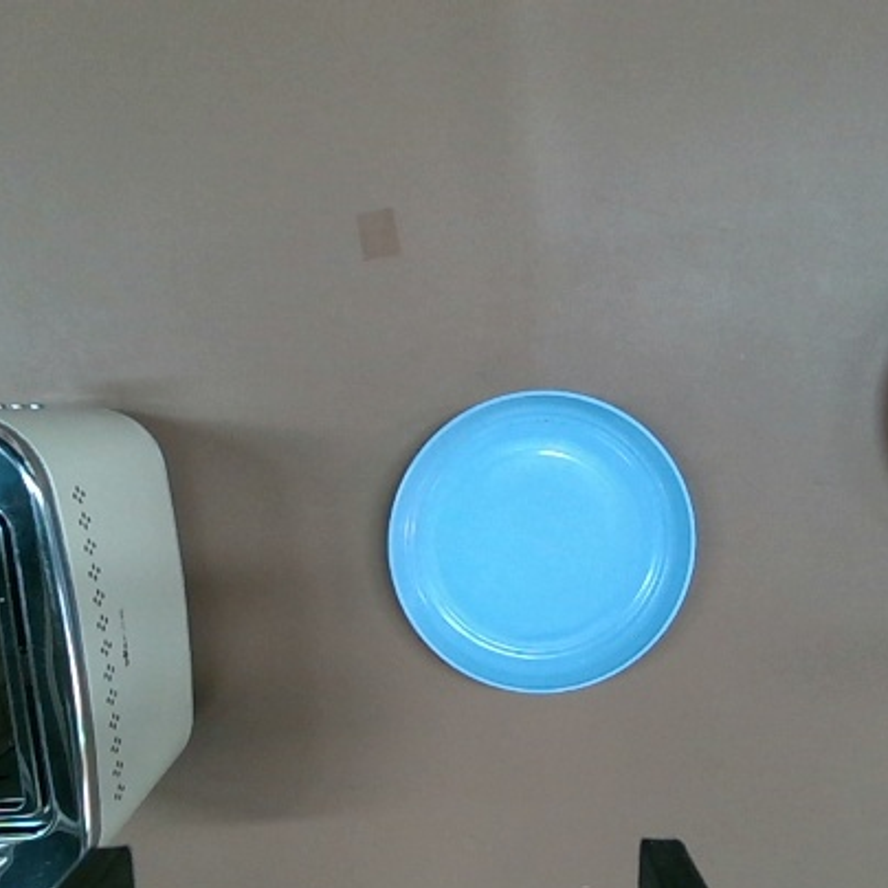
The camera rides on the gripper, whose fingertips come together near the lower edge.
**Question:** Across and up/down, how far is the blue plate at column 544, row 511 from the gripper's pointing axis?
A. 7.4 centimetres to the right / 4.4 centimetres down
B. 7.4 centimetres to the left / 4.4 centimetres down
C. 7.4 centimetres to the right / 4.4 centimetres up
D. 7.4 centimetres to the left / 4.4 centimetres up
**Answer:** C. 7.4 centimetres to the right / 4.4 centimetres up

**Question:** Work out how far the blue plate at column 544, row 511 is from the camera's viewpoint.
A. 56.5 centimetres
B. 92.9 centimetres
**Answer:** A. 56.5 centimetres

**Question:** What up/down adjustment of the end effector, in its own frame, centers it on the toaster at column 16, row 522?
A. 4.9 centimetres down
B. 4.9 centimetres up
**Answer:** B. 4.9 centimetres up

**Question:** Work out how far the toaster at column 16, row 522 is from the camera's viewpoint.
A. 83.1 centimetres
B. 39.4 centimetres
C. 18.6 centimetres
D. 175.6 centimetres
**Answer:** B. 39.4 centimetres

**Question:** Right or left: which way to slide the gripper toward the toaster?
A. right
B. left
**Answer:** B. left

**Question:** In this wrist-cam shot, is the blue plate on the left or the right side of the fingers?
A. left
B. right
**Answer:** B. right

